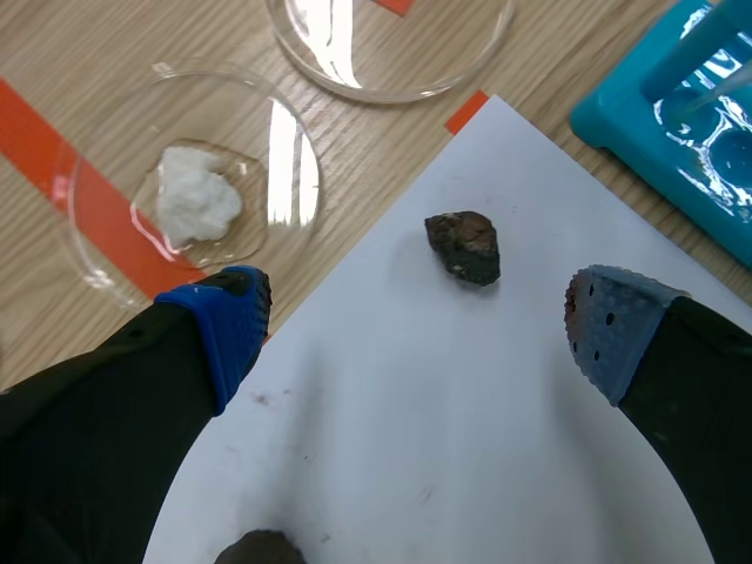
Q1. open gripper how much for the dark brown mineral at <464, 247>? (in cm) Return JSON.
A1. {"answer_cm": 2.0}

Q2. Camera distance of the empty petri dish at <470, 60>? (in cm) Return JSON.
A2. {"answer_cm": 16.7}

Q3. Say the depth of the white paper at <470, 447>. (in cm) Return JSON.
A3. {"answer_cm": 15.3}

